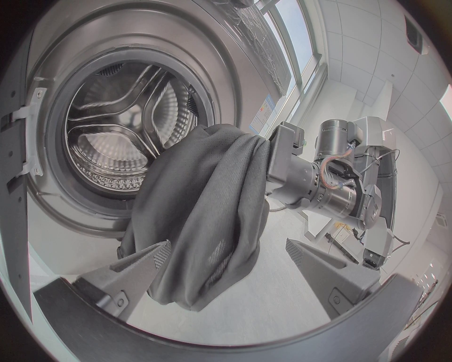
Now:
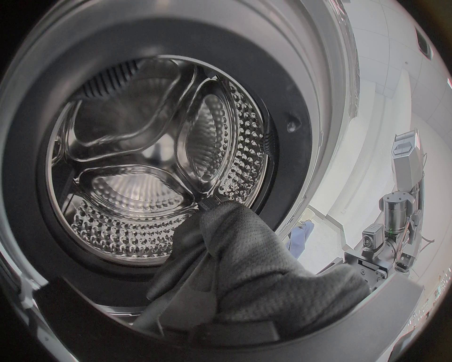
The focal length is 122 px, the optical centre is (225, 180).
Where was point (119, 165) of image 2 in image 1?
[99, 124]
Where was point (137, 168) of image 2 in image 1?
[114, 128]
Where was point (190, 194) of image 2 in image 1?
[153, 156]
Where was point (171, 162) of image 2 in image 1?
[139, 128]
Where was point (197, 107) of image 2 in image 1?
[163, 87]
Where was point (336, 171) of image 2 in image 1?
hidden
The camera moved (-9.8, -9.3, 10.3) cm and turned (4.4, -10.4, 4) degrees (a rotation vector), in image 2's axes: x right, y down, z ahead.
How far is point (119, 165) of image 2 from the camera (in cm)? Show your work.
Same point in image 1: (99, 124)
Lens distortion: too large to triangulate
Estimated depth ≈ 24.9 cm
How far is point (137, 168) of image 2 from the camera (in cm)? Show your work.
Same point in image 1: (114, 128)
Lens distortion: too large to triangulate
Estimated depth ≈ 28.4 cm
